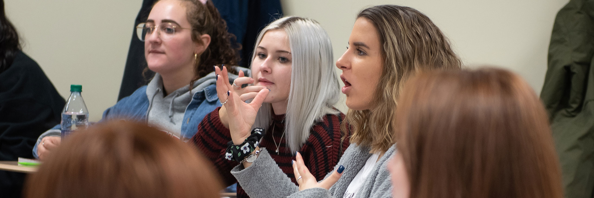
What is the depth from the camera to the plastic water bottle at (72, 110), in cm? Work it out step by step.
Edges: (72, 84), (70, 133)
True size across the line of sight ≈ 13.3 cm
Size in pixels = √((72 − 70)² + (133 − 84)²) = 49 px
Focal length ≈ 1550 px
Depth = focal length × true size / size in pixels = 1550 × 13.3 / 49 = 420.7 cm
